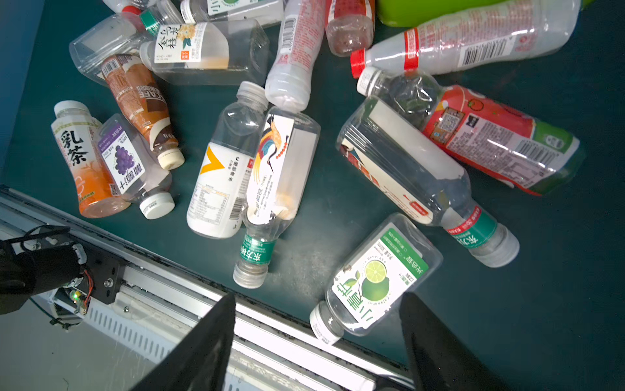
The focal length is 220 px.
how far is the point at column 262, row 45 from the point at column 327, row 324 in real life 34.3 cm
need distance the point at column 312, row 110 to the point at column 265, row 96 6.6 cm
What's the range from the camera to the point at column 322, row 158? 29.8 cm
